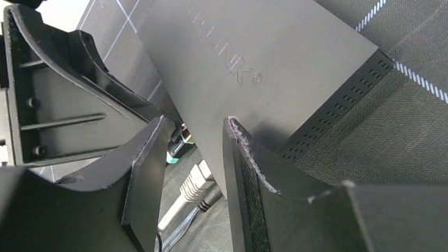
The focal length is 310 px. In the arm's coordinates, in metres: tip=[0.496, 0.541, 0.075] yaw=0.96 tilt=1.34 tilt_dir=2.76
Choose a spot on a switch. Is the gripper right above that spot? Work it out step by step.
Switch: pixel (261, 41)
Going straight down, the gripper lands at: (251, 140)
Gap right in the image ≈ 0.030 m
Gap up in the image ≈ 0.042 m
Image right, in the arm's axes = (cos(yaw), sin(yaw)) = (cos(0.96), sin(0.96)) = (0.574, 0.819)
Image up, in the arm's axes = (-sin(yaw), cos(yaw)) = (-0.819, 0.574)
Move = gap right * image right + gap up * image up = 0.030 * (0.574, 0.819) + 0.042 * (-0.819, 0.574) = (-0.017, 0.049) m
New position = tip + move = (0.496, 0.541) + (-0.017, 0.049) = (0.479, 0.590) m
Length of the move = sqrt((-0.017)^2 + 0.049^2) = 0.052 m
Lined up (within 0.02 m)? 0.052 >= 0.02, so no
